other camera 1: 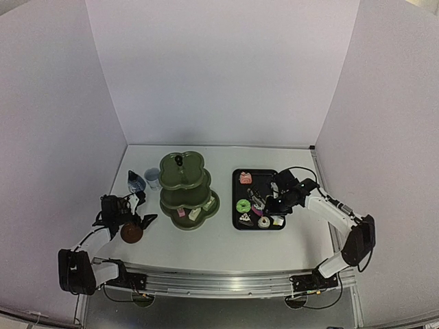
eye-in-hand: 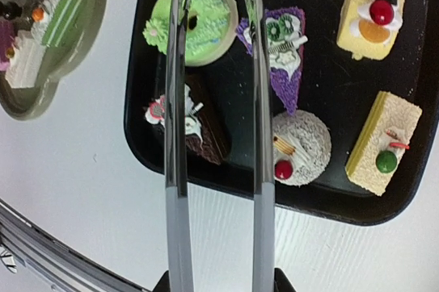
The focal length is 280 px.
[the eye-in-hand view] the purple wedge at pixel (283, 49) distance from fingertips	136 millimeters.
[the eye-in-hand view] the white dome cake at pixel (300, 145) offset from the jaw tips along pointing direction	98 millimeters.
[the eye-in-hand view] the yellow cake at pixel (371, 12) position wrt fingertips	Right: 81 millimeters, up: 95 millimeters, forward: 82 millimeters.
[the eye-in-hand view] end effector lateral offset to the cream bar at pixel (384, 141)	Right: 102 millimeters.
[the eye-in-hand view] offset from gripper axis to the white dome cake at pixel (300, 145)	Right: 51 millimeters, up: 6 millimeters.
